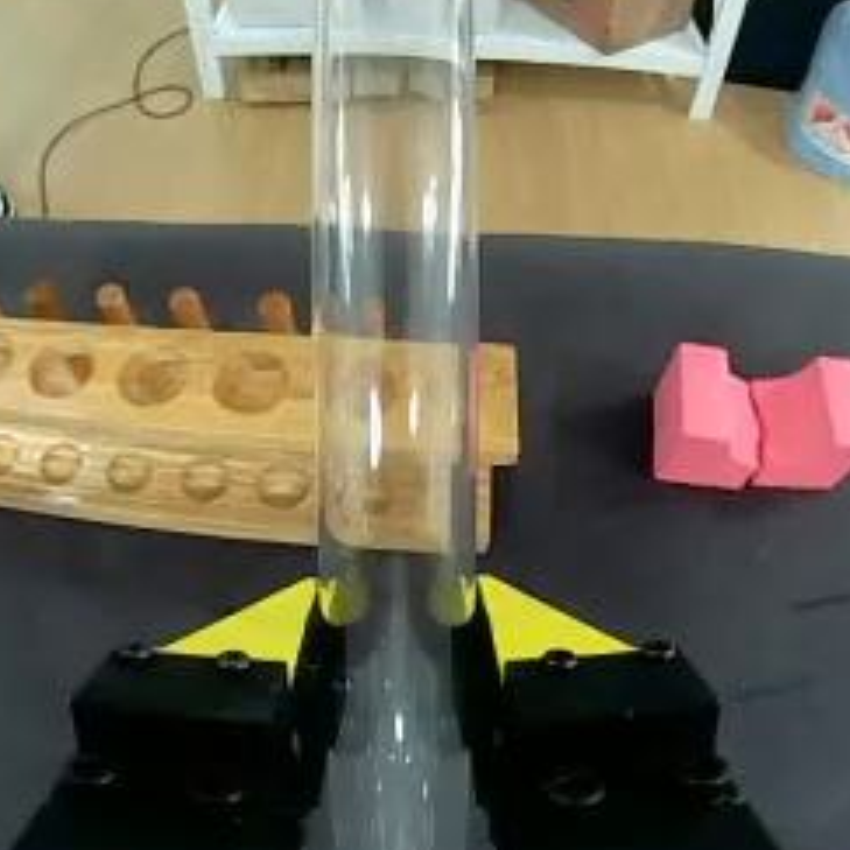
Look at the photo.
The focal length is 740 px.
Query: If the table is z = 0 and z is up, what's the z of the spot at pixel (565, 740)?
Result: approx. 18.2 cm
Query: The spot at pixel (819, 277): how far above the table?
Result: approx. 0.0 cm
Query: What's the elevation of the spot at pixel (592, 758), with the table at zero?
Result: approx. 18.0 cm
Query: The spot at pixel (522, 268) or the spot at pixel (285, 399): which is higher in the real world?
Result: the spot at pixel (285, 399)
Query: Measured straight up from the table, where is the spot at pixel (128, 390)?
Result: approx. 8.1 cm
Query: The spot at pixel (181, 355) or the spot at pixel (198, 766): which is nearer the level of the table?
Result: the spot at pixel (181, 355)
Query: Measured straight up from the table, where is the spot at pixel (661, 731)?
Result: approx. 18.2 cm
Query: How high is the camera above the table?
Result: approx. 26.2 cm
